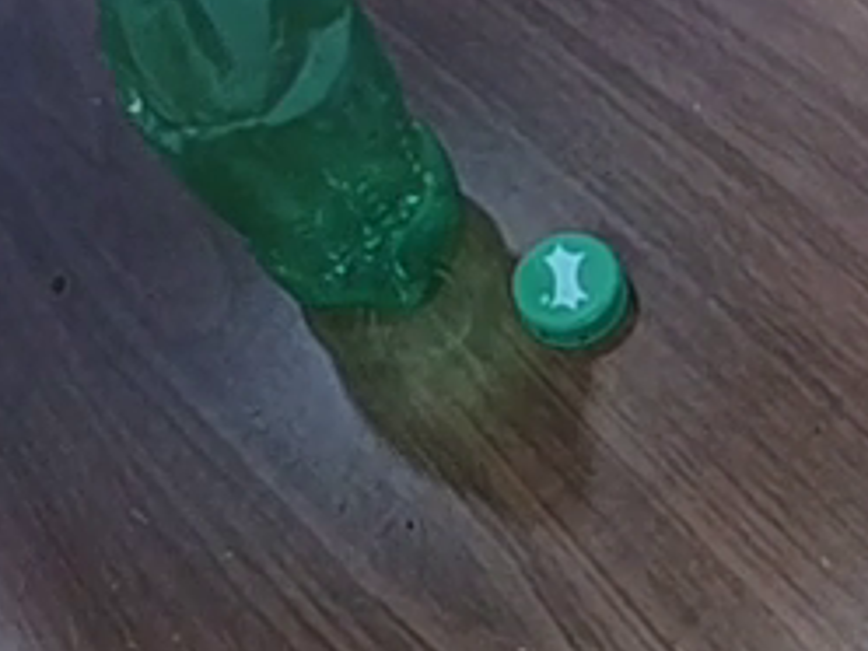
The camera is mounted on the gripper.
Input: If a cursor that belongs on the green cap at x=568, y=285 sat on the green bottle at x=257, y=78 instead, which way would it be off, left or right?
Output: left
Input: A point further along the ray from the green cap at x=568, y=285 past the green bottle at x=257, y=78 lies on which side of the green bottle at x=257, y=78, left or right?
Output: left
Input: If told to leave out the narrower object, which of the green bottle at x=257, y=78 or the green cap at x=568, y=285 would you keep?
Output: the green bottle
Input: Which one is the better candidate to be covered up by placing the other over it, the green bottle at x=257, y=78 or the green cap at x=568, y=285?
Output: the green cap
